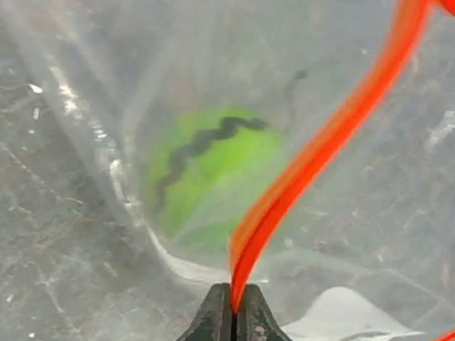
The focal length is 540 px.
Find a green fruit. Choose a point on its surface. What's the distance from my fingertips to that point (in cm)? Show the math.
Where the fingertips would meet: pixel (234, 295), depth ≈ 14.9 cm
Green fruit: pixel (212, 165), depth ≈ 40.8 cm
Forward = object depth − fingertip depth = 40.8 − 14.9 = 25.9 cm
Right of the fingertips ≈ -2.1 cm
Down from the fingertips ≈ -6.5 cm
Distance = √(forward² + right² + down²) = √(25.9² + (-2.1)² + (-6.5)²) = 26.8 cm
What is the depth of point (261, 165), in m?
0.425
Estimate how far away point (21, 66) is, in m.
0.360
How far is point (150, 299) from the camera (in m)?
0.375
